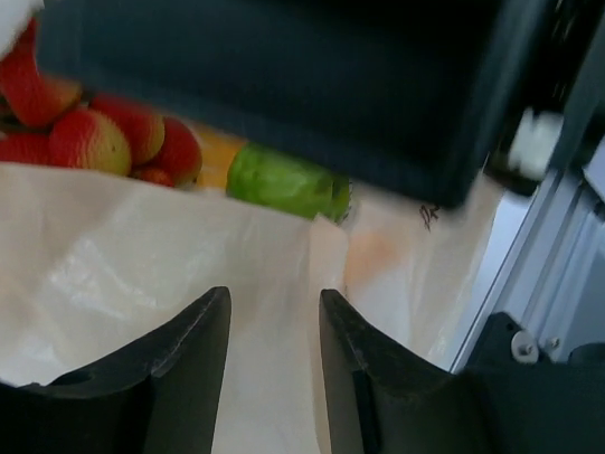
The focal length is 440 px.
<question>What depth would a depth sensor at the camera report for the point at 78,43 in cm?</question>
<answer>7.4 cm</answer>
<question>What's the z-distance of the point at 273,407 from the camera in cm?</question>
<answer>19.0 cm</answer>
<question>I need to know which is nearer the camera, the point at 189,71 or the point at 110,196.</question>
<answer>The point at 189,71</answer>
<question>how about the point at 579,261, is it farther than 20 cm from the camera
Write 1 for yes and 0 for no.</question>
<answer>1</answer>
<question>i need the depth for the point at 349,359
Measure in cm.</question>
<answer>8.5 cm</answer>
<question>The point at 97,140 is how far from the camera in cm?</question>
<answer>18.9 cm</answer>
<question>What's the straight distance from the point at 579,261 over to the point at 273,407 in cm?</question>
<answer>37.1 cm</answer>
